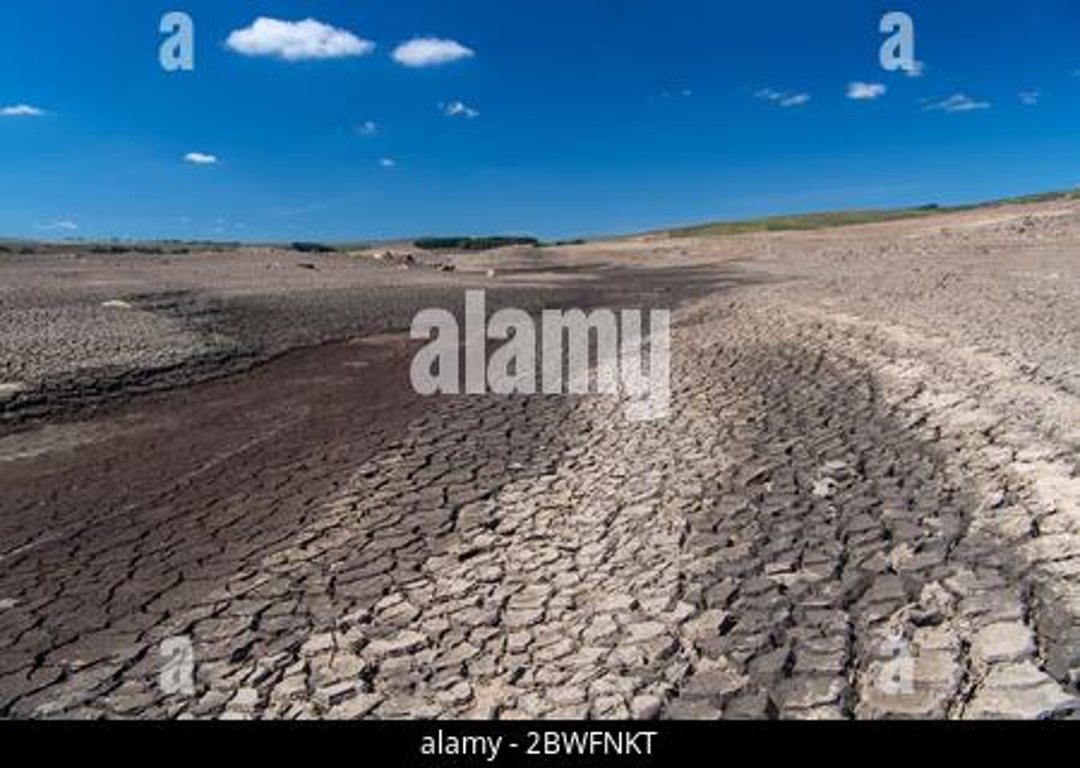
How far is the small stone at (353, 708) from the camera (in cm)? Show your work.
Opposite edges: (325, 719), (380, 696)
True size ≈ 33.2 cm
Size in the image = √((380 − 325)² + (719 − 696)²) = 60 px
Focal length ≈ 900 px
Depth = focal length × true size ÷ size in the image = 900 × 33.2 ÷ 60 = 498.0 cm
